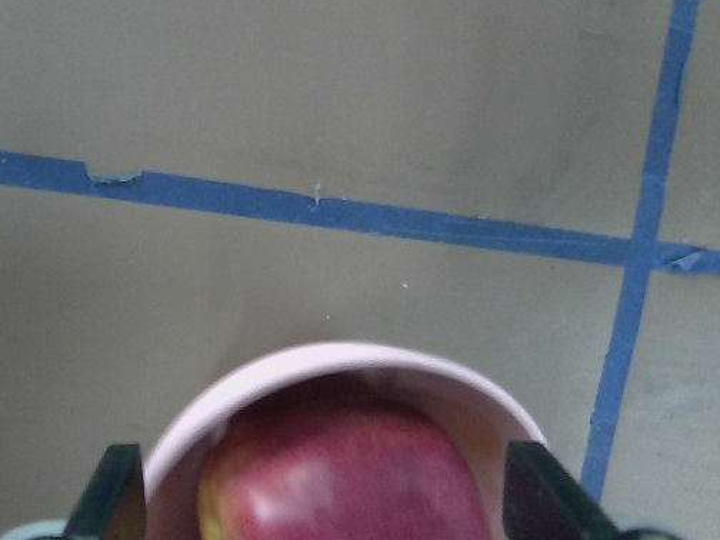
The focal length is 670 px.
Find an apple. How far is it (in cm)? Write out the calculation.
Pixel: (343, 526)
Endpoints: (199, 525), (486, 525)
Size in the image = 486 - 199 = 287 px
Real size: about 7.3 cm
Depth = focal length * real size / size in the image = 670 * 7.3 / 287 = 17.0 cm
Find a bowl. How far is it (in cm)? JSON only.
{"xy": [467, 405], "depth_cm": 21.2}
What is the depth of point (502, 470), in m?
0.191
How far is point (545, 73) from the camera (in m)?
0.217
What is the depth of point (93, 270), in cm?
20.5
